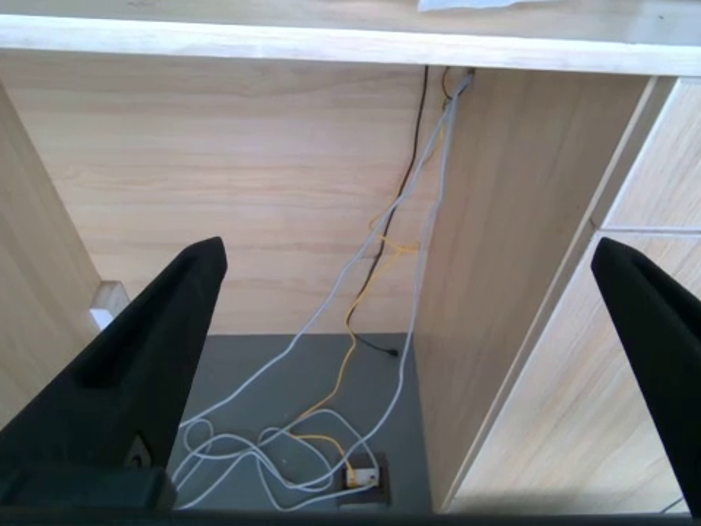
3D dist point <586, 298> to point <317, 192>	62.2cm.
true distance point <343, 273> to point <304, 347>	24.6cm.
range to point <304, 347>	125.7cm.
